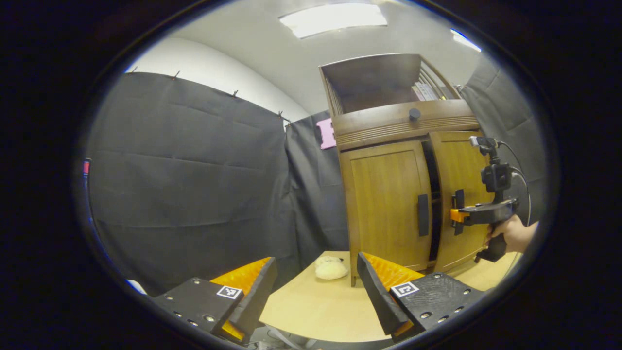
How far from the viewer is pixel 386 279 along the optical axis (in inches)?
3.32

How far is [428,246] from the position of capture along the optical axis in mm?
355

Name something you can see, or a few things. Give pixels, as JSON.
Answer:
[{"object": "ceiling light panel", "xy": [334, 13]}, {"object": "tabletop", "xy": [311, 311]}]

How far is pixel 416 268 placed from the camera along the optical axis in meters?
0.36
